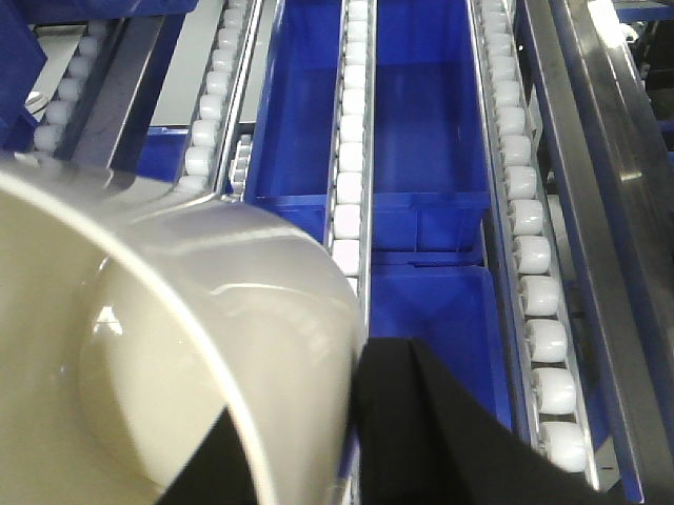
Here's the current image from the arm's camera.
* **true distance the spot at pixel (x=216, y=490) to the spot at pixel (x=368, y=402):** 33 mm.
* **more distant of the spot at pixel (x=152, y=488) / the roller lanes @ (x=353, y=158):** The roller lanes @ (x=353, y=158).
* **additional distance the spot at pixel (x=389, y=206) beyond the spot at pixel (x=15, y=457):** 592 mm.
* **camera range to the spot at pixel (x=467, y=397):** 91 mm.
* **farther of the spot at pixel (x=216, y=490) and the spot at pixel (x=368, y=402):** The spot at pixel (x=368, y=402).
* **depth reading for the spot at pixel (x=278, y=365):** 80 mm.
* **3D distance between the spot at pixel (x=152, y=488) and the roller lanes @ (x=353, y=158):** 374 mm.
